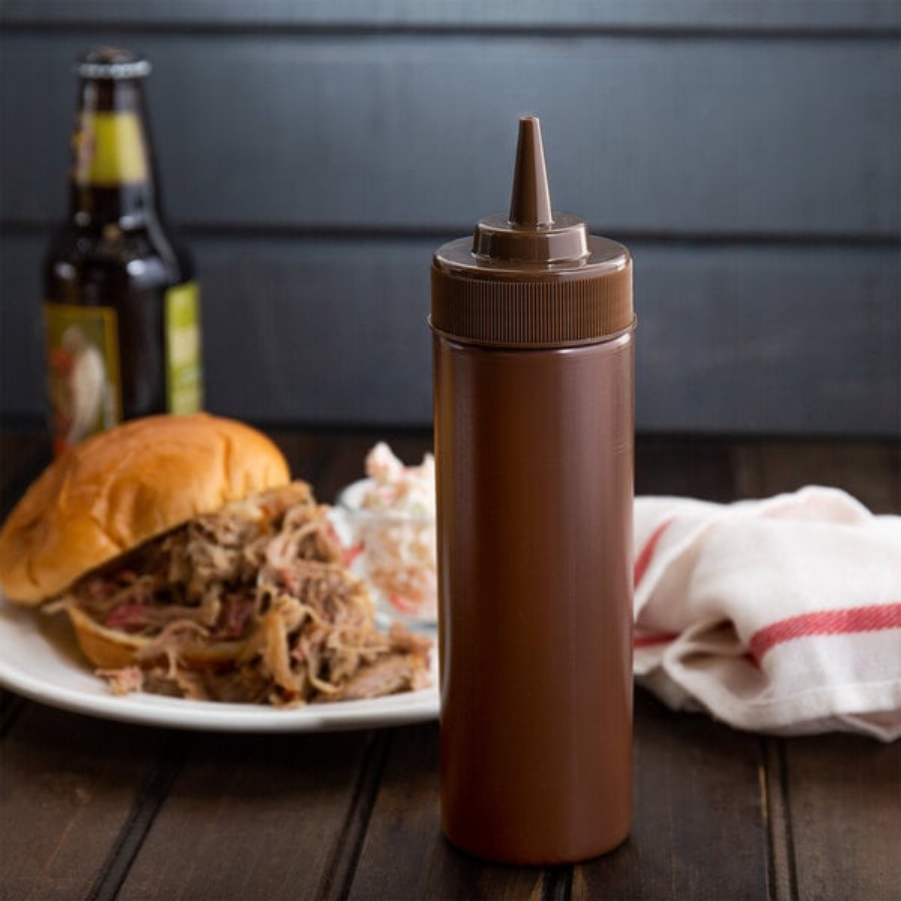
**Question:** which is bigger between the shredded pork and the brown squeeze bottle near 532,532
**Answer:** brown squeeze bottle

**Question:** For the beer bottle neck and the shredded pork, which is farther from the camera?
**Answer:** beer bottle neck

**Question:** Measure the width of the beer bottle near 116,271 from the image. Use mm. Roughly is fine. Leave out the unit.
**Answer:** 59

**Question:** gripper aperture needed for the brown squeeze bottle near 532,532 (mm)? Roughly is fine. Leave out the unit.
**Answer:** 52

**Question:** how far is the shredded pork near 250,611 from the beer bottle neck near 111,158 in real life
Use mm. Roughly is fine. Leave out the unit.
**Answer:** 277

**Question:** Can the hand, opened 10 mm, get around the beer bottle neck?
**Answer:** No.

